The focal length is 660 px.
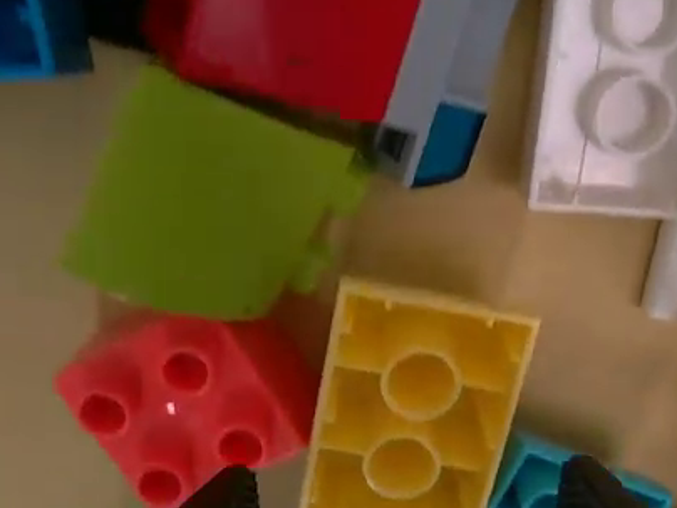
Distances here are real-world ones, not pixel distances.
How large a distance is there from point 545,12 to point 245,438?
0.287ft

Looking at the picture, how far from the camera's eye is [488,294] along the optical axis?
4.96 inches

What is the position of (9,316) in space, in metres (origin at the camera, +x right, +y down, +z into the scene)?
(-0.064, 0.012, 0.134)

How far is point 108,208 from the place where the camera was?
0.311 ft

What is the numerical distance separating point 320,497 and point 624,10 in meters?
0.098

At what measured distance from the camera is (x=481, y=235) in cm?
12.2

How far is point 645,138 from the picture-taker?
0.341 feet

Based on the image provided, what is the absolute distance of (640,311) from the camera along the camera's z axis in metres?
0.125

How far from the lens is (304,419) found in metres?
0.119

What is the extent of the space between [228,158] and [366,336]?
0.040 meters

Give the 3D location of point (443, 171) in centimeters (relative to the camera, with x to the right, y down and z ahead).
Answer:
(1.8, -1.4, 10.8)

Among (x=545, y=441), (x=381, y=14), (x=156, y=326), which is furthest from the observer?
(x=545, y=441)

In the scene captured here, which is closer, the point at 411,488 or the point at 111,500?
the point at 411,488

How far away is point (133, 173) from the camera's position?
0.093 metres

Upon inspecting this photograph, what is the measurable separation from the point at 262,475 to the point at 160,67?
0.296 ft

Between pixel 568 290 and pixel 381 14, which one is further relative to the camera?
pixel 568 290

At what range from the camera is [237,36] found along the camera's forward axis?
0.288 feet
